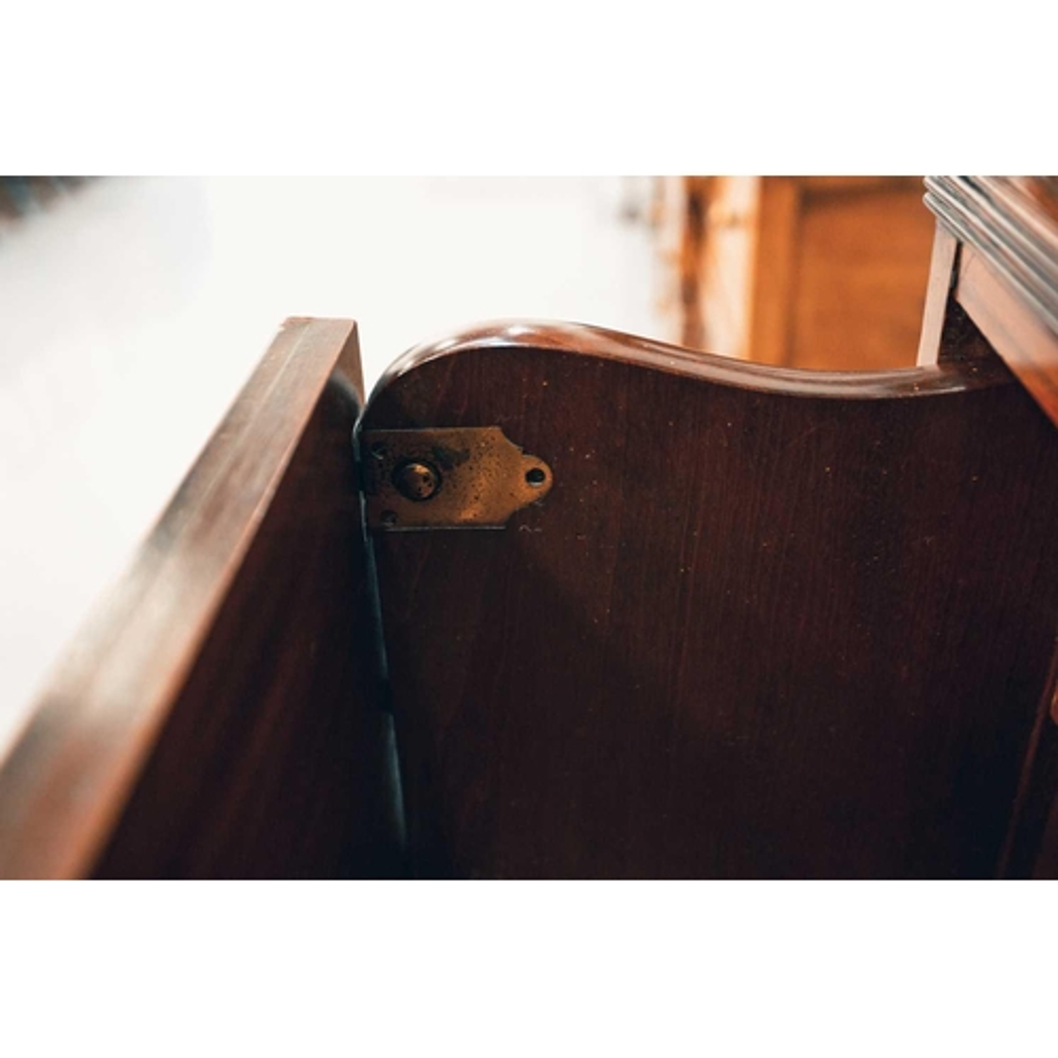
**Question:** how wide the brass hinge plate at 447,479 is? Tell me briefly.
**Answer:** roughly 0.027 metres

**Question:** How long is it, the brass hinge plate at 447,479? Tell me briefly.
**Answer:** Around 0.053 metres, longest side.

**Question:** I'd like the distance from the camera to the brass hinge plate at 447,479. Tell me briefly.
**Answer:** 0.467 metres from the camera.

